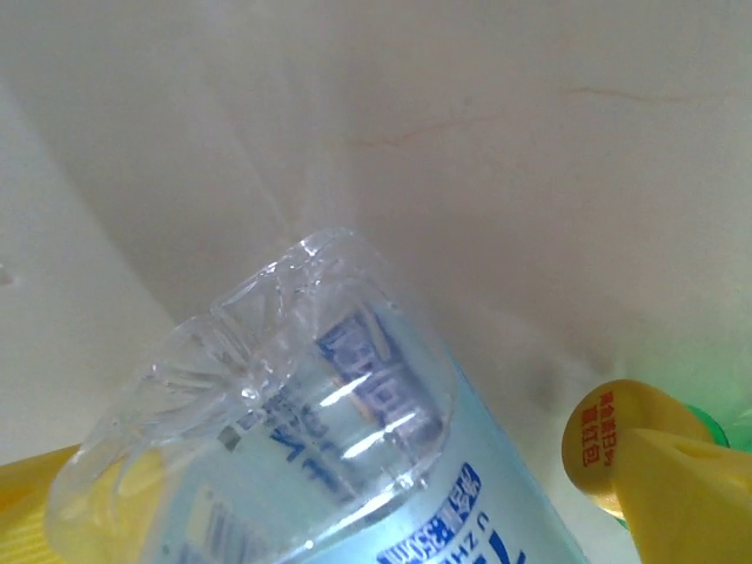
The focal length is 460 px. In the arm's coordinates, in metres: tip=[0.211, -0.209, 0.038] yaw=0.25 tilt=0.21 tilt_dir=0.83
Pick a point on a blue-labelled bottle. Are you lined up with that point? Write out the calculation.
Blue-labelled bottle: at (301, 425)
Spot straight below the gripper: (384, 453)
Gap right in the picture ≈ -0.016 m
Gap up in the picture ≈ 0.009 m
Picture right, in the arm's axes = (cos(yaw), sin(yaw)) = (cos(0.25), sin(0.25)) = (0.969, 0.247)
Picture up, in the arm's axes = (-sin(yaw), cos(yaw)) = (-0.247, 0.969)
Move = gap right × picture right + gap up × picture up = -0.016 × (0.969, 0.247) + 0.009 × (-0.247, 0.969) = (-0.018, 0.005) m
Target = tip + move = (0.211, -0.209) + (-0.018, 0.005) = (0.193, -0.204) m
Distance to move = √((-0.018)² + 0.005²) = 0.019 m
Lined up (within 0.02 m)? 0.019 < 0.02, so yes
